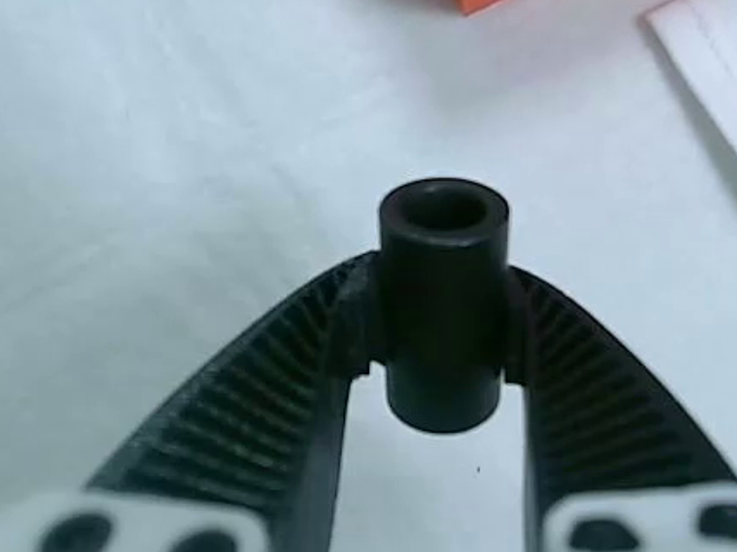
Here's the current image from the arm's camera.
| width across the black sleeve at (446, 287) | 0.02 meters. |
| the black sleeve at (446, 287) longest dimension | 0.04 meters. |
